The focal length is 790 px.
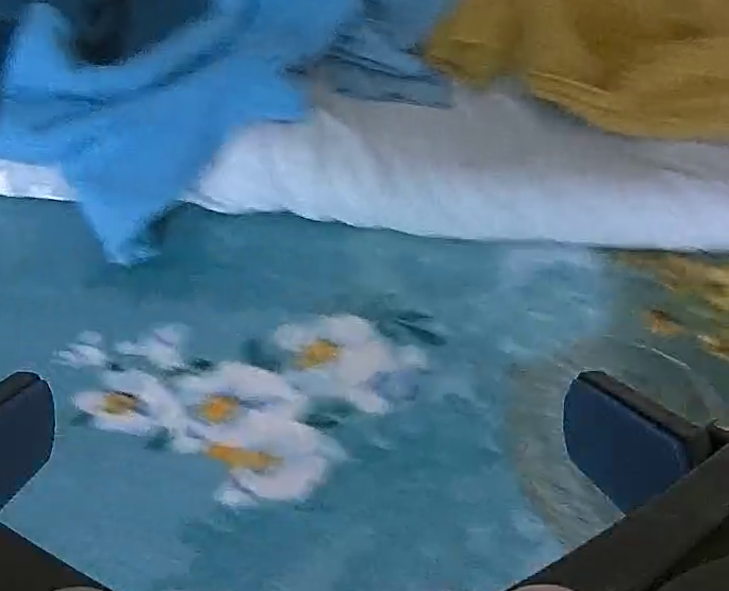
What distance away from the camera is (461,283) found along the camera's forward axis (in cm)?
57.7

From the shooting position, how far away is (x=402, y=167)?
57.7 cm

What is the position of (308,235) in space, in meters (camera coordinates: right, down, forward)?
(-0.042, -0.045, 0.594)

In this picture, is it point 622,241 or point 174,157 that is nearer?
point 174,157

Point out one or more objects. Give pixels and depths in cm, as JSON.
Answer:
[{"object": "floral teal bedsheet", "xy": [358, 284], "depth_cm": 57.0}, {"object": "bright blue garment", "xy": [177, 81], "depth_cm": 55.6}, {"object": "pale folded quilt", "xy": [517, 196], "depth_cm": 57.9}]

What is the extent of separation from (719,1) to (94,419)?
729 millimetres

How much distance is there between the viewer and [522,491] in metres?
0.473

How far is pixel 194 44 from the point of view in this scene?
1.923 feet

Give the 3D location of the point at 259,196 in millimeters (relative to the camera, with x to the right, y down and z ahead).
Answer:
(-77, -73, 580)

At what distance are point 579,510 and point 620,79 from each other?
0.353 metres

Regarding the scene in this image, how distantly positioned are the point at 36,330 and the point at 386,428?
248mm

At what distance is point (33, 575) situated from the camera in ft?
0.216

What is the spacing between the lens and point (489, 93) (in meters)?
0.657

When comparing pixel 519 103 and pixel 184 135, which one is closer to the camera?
pixel 184 135

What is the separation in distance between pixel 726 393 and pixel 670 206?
152mm

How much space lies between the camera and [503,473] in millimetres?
481

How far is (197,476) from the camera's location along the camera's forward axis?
46.8 cm
